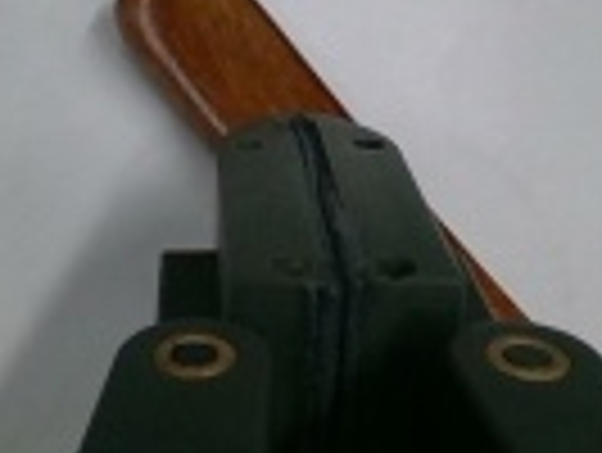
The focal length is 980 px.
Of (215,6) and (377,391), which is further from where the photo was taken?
(215,6)

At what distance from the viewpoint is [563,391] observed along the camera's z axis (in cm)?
6.8

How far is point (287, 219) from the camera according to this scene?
0.081m

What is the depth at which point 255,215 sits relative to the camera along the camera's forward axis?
81 mm

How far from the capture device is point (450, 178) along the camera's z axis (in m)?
0.119

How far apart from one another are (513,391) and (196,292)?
26mm

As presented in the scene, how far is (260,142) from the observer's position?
91 millimetres

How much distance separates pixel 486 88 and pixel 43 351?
0.062m

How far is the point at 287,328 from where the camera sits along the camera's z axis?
0.244ft

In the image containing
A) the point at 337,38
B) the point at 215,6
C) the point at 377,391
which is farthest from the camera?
the point at 337,38

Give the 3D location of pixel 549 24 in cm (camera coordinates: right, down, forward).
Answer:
(3.2, -2.6, 12.8)

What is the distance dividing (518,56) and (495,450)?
7.3 cm

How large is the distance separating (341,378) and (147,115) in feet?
0.163

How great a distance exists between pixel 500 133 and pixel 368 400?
0.182 feet

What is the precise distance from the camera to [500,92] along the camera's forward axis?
0.405 feet

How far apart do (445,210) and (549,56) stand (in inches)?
1.02

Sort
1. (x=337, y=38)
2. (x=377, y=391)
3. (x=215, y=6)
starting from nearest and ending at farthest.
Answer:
(x=377, y=391) < (x=215, y=6) < (x=337, y=38)

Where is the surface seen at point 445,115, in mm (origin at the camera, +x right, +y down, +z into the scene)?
(17, -14, 121)

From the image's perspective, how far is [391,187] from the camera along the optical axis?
0.086m

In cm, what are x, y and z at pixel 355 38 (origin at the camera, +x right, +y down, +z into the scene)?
(0.7, -2.4, 12.2)

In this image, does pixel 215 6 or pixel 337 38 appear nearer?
pixel 215 6

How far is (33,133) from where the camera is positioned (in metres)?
0.111
